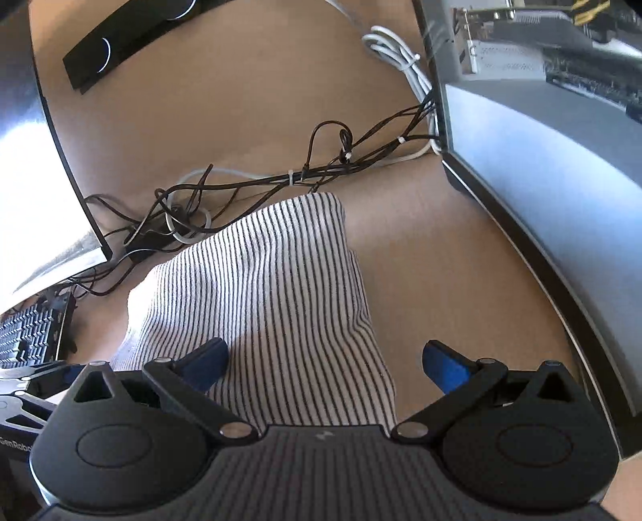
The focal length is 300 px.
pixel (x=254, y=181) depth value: 36.2 centimeters
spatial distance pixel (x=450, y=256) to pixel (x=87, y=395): 25.5 centimeters
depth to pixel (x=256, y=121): 35.4 centimeters
